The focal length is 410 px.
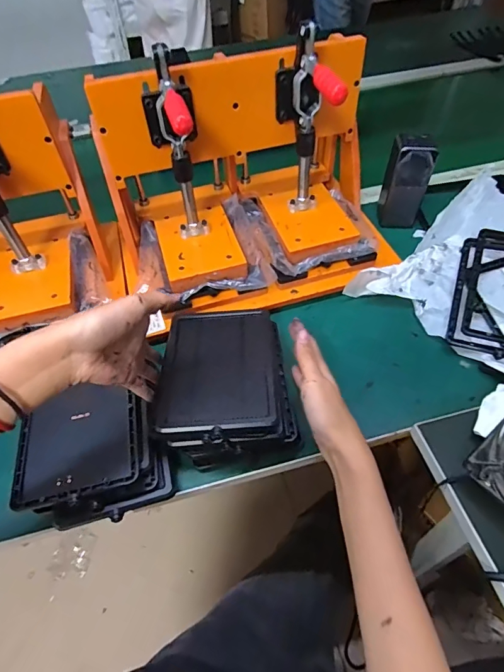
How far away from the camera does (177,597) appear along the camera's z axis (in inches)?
39.77

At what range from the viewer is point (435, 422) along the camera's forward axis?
17.31 inches

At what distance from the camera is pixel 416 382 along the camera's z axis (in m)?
0.490

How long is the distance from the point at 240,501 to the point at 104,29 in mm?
2373

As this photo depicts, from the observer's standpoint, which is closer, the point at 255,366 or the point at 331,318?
the point at 255,366

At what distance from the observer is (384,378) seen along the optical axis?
495 millimetres

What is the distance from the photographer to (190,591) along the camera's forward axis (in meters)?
1.011

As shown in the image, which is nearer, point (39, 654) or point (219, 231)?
point (219, 231)

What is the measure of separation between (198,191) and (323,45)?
262 mm

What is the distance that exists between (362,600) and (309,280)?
37.3 cm

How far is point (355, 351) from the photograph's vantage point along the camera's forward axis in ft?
1.701

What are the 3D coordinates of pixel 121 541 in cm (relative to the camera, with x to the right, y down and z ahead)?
(-34.2, 54.0, 109.2)

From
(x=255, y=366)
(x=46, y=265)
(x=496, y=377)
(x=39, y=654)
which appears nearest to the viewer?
(x=255, y=366)

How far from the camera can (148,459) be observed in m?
0.411

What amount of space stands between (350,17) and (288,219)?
70.67 inches

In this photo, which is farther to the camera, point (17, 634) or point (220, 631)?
point (17, 634)

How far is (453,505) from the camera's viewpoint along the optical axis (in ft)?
1.306

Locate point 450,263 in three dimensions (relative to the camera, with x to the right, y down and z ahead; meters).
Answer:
(0.273, -0.099, 0.570)

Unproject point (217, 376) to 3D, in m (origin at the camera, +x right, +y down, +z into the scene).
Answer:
(-0.036, 0.042, 0.433)

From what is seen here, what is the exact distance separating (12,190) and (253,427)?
406 mm

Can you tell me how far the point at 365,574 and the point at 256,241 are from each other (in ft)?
1.356

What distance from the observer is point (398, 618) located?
0.989ft

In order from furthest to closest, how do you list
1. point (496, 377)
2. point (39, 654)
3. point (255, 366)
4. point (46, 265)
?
point (39, 654) → point (46, 265) → point (496, 377) → point (255, 366)
